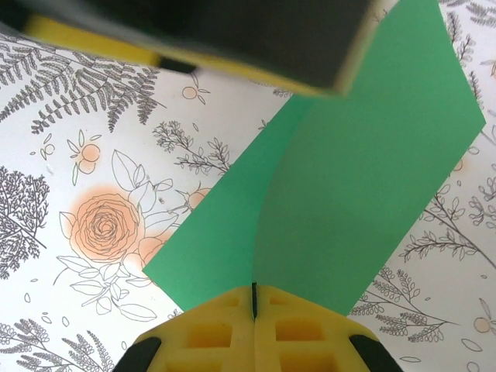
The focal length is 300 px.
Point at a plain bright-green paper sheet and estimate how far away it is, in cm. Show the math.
Position in the image: (321, 198)
Edges: (270, 122), (403, 235)
Span in pixels = √((403 − 270)² + (235 − 122)²) = 175 px
Real span ≈ 9.8 cm
Distance from the camera = focal length × real span ÷ span in pixels = 300 × 9.8 ÷ 175 = 16.8 cm
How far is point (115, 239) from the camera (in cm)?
16.8
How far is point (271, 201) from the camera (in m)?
0.169
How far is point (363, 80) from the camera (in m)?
0.173
